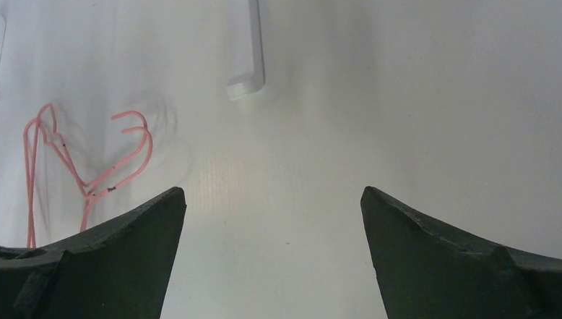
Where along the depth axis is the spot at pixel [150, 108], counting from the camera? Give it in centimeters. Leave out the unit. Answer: 36.3
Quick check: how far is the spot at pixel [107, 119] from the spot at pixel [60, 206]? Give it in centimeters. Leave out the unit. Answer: 12.5
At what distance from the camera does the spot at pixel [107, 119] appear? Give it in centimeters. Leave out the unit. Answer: 39.0
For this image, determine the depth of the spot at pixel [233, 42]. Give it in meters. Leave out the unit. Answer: 0.314
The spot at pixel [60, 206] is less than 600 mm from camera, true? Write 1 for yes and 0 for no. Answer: 1
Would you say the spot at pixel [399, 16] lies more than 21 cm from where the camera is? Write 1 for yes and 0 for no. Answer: 1
